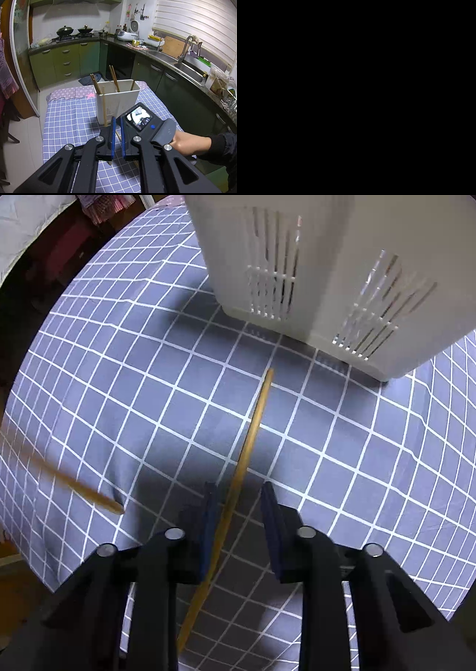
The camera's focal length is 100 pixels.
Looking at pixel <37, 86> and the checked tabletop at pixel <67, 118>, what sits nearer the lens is the checked tabletop at pixel <67, 118>.
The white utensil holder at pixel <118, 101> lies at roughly 30.8 cm from the camera.
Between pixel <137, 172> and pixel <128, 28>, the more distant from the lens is pixel <128, 28>.
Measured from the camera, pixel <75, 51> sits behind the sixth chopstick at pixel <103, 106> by 112.7 cm.
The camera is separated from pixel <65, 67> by 150.2 cm.
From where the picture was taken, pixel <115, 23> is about 171.9 cm away.
